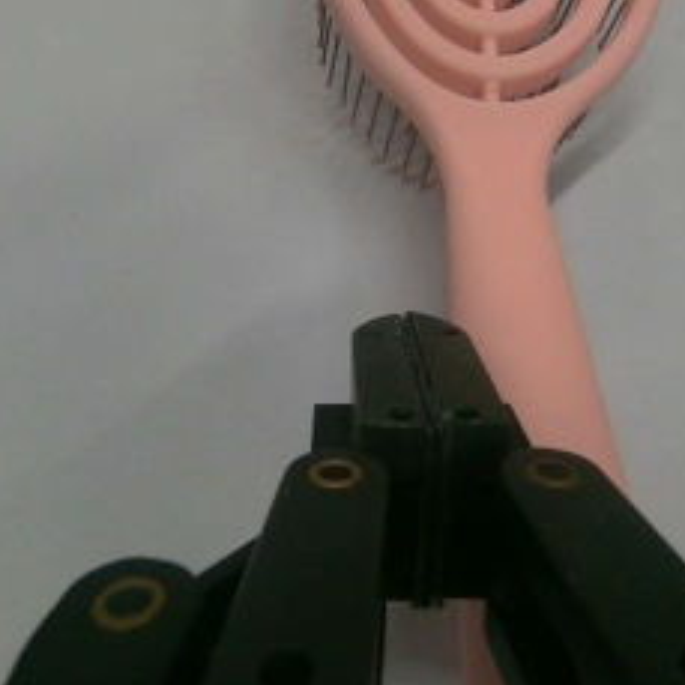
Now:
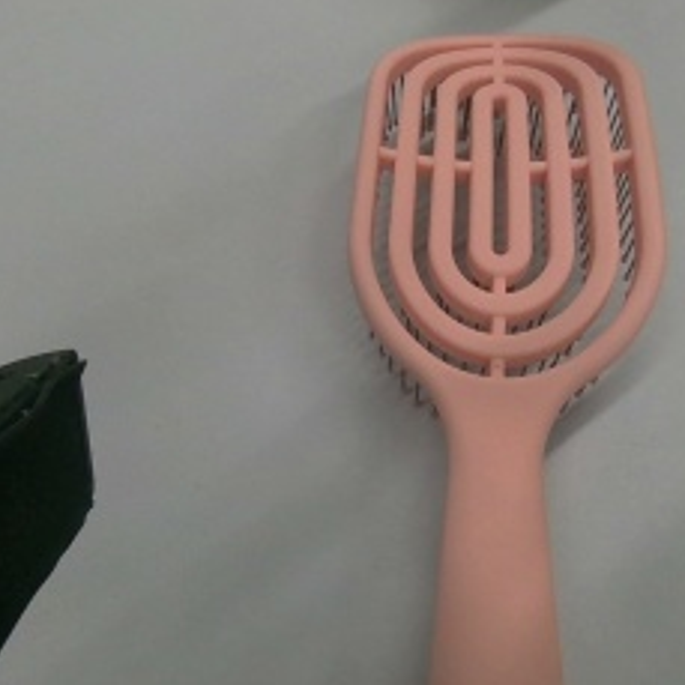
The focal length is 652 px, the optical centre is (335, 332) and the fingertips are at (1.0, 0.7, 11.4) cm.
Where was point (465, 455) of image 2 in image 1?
[467, 184]
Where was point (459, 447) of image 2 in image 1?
[459, 177]
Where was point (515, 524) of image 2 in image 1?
[527, 246]
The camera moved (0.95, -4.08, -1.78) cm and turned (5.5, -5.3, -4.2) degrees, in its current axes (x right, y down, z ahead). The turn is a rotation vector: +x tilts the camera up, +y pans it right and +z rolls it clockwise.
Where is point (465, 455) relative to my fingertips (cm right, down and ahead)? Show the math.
Same point in image 1: (467, 184)
Lens distortion: small
Corrected for the turn = (467, 184) rotated by (-5.5, 5.3, 4.2) degrees = (537, 258)
Disparity in y = 258 - 455 = -197 px
Pixels from centre = 258 - 332 = -74 px
Depth = (focal length × move down - pixels from centre × move ahead) / disparity = (652 × (-4.08) - (-74) × (-1.78)) / (-197) = (-2660.16 - 131.72) / (-197) = -2791.88 / (-197) = 14.2 cm
Right of the camera = (x - centre x) × depth / focal length = (465 - 335) × 14.2 / 652 = 2.8 cm
Down from the camera = (y - centre y) × depth / focal length = (455 - 332) × 14.2 / 652 = 2.7 cm
From the fingertips = (right, down, depth) - fingertips = (2.8, 2.7, 14.2) - (1.0, 0.7, 11.4) = (1.8, 2.0, 2.8) cm
Between the fingers? no
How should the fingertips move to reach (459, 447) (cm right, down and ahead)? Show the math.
Same point in image 1: (459, 177)
Lens distortion: small
Corrected for the turn = (459, 177) rotated by (-5.5, 5.3, 4.2) degrees = (529, 251)
Disparity in y = 251 - 447 = -196 px
Pixels from centre = 251 - 332 = -81 px
Depth = (focal length × move down - pixels from centre × move ahead) / disparity = (652 × (-4.08) - (-81) × (-1.78)) / (-196) = (-2660.16 - 144.18) / (-196) = -2804.34 / (-196) = 14.3 cm
Right of the camera = (x - centre x) × depth / focal length = (459 - 335) × 14.3 / 652 = 2.7 cm
Down from the camera = (y - centre y) × depth / focal length = (447 - 332) × 14.3 / 652 = 2.5 cm
From the fingertips = (right, down, depth) - fingertips = (2.7, 2.5, 14.3) - (1.0, 0.7, 11.4) = (1.7, 1.8, 2.9) cm
Between the fingers? no
